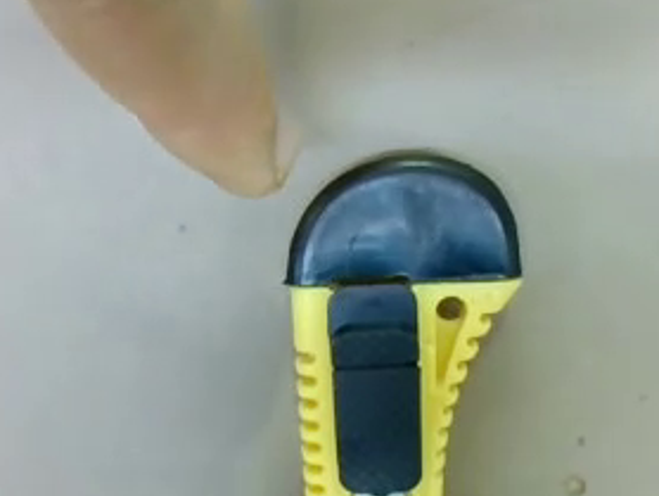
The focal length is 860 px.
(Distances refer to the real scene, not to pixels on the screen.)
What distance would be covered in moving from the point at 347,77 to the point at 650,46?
0.168 ft

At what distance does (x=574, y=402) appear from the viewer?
0.488 ft

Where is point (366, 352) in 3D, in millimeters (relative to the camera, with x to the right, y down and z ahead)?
(6, 16, 133)

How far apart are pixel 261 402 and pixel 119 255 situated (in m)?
0.035

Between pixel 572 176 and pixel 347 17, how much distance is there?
0.149 ft

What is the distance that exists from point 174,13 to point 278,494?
92mm

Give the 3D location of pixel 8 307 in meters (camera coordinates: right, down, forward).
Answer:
(-0.057, 0.010, 0.145)

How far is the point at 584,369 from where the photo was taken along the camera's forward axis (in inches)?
5.81

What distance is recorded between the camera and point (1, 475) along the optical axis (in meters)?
0.151

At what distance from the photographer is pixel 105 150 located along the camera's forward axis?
139 mm

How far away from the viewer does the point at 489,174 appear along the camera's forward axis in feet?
0.462

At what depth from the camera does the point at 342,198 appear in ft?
0.435

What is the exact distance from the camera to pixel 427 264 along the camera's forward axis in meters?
0.135

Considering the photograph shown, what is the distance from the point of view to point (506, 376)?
148mm
